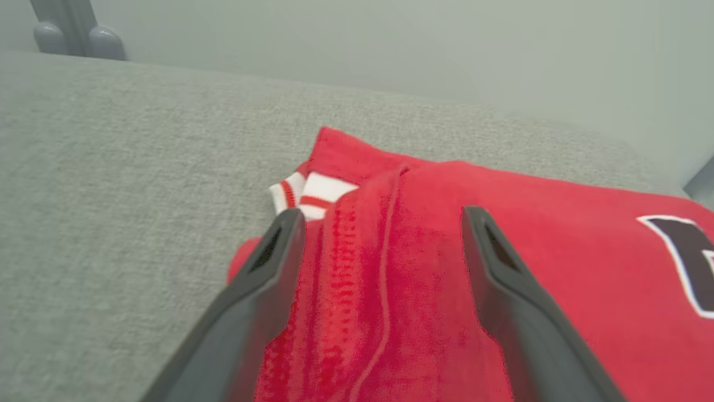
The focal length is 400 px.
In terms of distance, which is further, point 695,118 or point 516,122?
point 695,118

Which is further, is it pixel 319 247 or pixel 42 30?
pixel 42 30

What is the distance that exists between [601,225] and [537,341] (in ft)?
0.332

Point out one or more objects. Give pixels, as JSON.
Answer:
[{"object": "red garment", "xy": [400, 276]}]

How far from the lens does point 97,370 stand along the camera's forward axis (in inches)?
4.48

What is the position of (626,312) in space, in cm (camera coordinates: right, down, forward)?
(8.8, 3.6, 12.7)

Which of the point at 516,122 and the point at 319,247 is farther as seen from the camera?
the point at 516,122

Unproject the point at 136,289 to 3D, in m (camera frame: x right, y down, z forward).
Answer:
(-0.072, 0.029, 0.132)

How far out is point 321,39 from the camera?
513 millimetres

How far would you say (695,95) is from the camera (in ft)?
1.810

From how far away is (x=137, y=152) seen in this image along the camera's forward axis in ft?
0.575

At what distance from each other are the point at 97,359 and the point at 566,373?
0.122 meters

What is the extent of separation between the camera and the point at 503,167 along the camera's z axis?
216 mm

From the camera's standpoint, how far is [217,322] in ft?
0.244

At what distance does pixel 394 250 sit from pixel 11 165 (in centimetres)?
15.9

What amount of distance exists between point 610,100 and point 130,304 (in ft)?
2.130

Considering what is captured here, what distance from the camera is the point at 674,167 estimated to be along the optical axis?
65.3cm

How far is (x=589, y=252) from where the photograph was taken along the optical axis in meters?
0.140
